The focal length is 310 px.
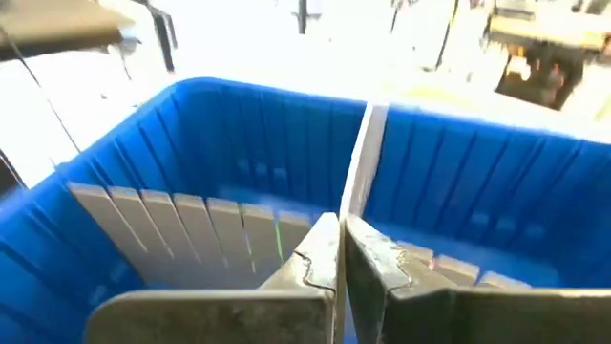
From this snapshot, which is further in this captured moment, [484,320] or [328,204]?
[328,204]

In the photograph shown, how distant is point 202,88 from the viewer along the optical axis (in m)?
0.358

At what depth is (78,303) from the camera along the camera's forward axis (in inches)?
11.42

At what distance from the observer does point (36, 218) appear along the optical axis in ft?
0.810

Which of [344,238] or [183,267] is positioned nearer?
[344,238]

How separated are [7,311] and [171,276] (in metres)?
0.131

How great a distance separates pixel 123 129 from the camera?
0.307m

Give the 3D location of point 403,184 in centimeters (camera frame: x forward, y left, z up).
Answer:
(35.7, -10.7, -1.4)

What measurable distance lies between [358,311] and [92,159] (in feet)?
0.984

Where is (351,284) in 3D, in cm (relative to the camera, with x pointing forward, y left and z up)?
(8.5, -1.1, -3.1)

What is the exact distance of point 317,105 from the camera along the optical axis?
0.329 metres

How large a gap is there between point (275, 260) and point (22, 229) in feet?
0.655

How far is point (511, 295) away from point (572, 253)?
394 mm

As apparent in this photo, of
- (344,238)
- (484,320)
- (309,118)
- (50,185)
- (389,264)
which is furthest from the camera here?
(309,118)

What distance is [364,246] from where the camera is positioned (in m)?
0.077

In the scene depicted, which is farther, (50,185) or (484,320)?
(50,185)

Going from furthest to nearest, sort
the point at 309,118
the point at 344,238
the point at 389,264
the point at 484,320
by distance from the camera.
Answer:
the point at 309,118 > the point at 344,238 > the point at 389,264 > the point at 484,320

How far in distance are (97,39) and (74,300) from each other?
2.066 feet

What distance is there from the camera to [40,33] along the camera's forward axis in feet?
2.007

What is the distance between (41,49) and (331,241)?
81.9 cm

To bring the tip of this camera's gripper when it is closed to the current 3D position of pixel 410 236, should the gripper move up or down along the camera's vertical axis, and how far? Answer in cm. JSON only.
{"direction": "down", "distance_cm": 6.0}

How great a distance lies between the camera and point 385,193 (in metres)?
0.369

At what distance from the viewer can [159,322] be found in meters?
0.035

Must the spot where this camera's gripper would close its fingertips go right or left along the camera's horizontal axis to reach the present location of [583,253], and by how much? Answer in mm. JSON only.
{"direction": "right", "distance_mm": 270}

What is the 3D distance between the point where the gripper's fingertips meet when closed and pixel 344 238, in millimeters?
20

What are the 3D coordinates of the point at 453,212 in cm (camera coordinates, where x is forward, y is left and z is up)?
(36.0, -16.8, -4.6)

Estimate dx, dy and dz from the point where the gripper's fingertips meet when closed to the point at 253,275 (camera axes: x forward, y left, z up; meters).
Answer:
(0.193, 0.067, -0.082)
